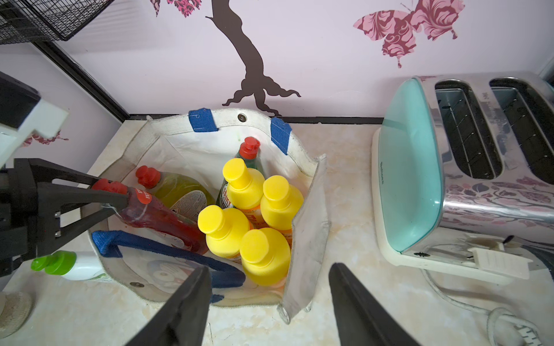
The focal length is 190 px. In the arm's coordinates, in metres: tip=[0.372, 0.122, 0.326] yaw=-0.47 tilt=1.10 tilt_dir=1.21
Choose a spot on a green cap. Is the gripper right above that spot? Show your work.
Green cap: pixel (58, 262)
Spot straight below the gripper: (307, 306)
Offset right in the picture ≈ -0.341 m
Offset up in the picture ≈ 0.041 m
Picture right, in the arm's axes = (cos(yaw), sin(yaw)) = (cos(-0.47), sin(-0.47)) = (0.892, -0.453)
Picture up, in the arm's axes = (-sin(yaw), cos(yaw)) = (0.453, 0.892)
Move = offset right × picture right + offset up × picture up = -0.341 × (0.892, -0.453) + 0.041 × (0.453, 0.892) = (-0.286, 0.191) m
Goal = tip + move = (0.372, 0.122) + (-0.286, 0.191) = (0.086, 0.313) m
Distance to move = √((-0.286)² + 0.191²) = 0.344 m
Lined up (within 0.02 m)? 0.344 ≥ 0.02, so no
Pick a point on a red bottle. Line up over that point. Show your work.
Red bottle: pixel (147, 213)
Spot straight below the gripper: (307, 306)
Offset right in the picture ≈ -0.195 m
Offset up in the picture ≈ 0.090 m
Picture right, in the arm's axes = (cos(yaw), sin(yaw)) = (cos(-0.47), sin(-0.47)) = (0.892, -0.453)
Picture up, in the arm's axes = (-sin(yaw), cos(yaw)) = (0.453, 0.892)
Move = offset right × picture right + offset up × picture up = -0.195 × (0.892, -0.453) + 0.090 × (0.453, 0.892) = (-0.133, 0.169) m
Goal = tip + move = (0.372, 0.122) + (-0.133, 0.169) = (0.239, 0.291) m
Distance to move = √((-0.133)² + 0.169²) = 0.215 m
Lined up before the move (within 0.02 m)? 0.215 ≥ 0.02, so no
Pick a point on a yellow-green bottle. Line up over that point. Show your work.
Yellow-green bottle: pixel (181, 193)
Spot straight below the gripper: (307, 306)
Offset right in the picture ≈ -0.202 m
Offset up in the picture ≈ 0.153 m
Picture right, in the arm's axes = (cos(yaw), sin(yaw)) = (cos(-0.47), sin(-0.47)) = (0.892, -0.453)
Picture up, in the arm's axes = (-sin(yaw), cos(yaw)) = (0.453, 0.892)
Move = offset right × picture right + offset up × picture up = -0.202 × (0.892, -0.453) + 0.153 × (0.453, 0.892) = (-0.111, 0.228) m
Goal = tip + move = (0.372, 0.122) + (-0.111, 0.228) = (0.261, 0.350) m
Distance to move = √((-0.111)² + 0.228²) = 0.254 m
Lined up before the move (within 0.02 m)? 0.254 ≥ 0.02, so no
